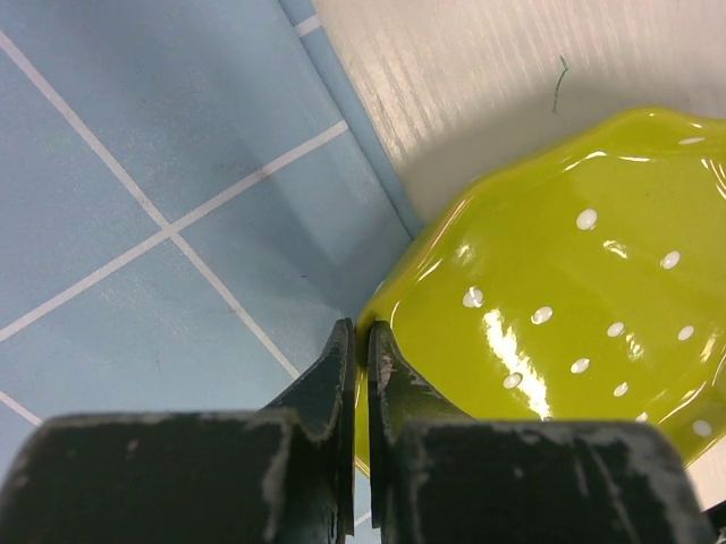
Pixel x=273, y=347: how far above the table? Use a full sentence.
Pixel x=273, y=347 is 0.000 metres above the table.
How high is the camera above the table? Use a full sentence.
The camera is 0.134 metres above the table.
